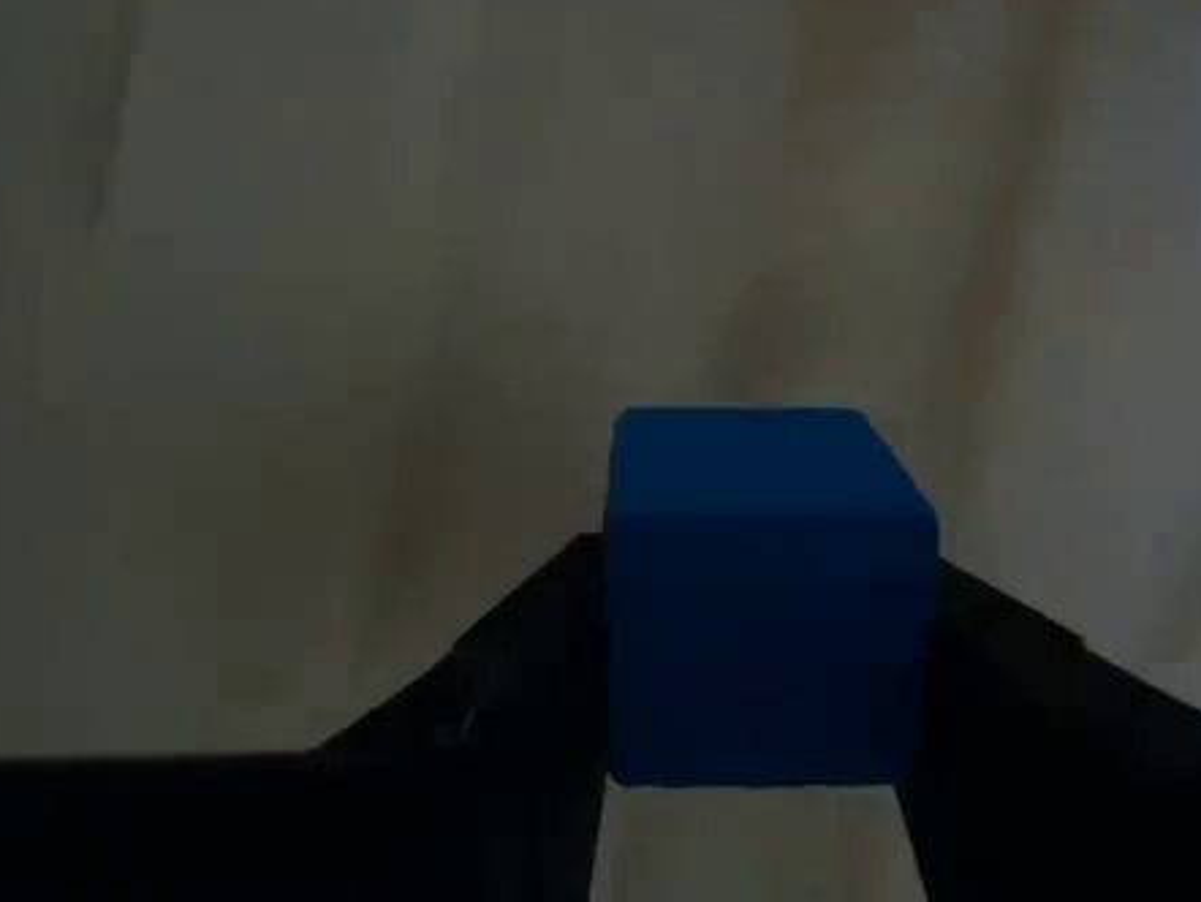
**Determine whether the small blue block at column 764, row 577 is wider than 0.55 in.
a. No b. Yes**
b.

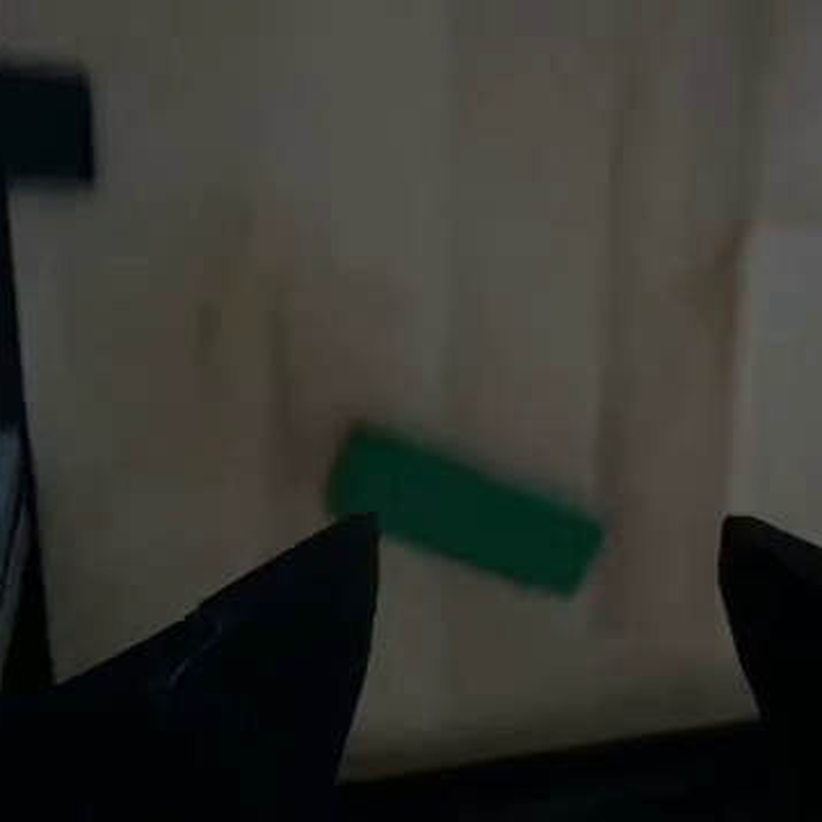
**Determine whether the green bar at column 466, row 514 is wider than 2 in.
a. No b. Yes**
a.

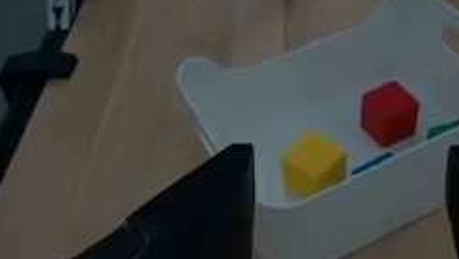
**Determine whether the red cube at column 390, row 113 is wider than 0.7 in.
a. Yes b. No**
a.

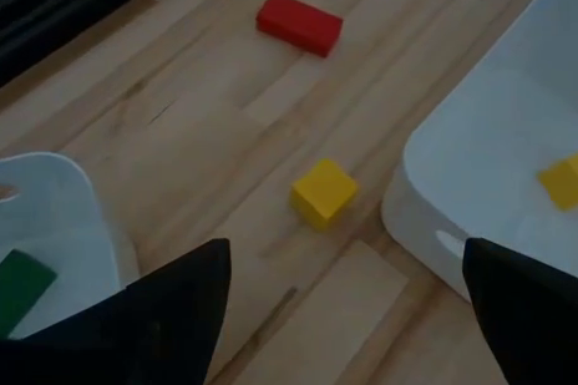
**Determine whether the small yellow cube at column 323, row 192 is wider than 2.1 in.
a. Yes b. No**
b.

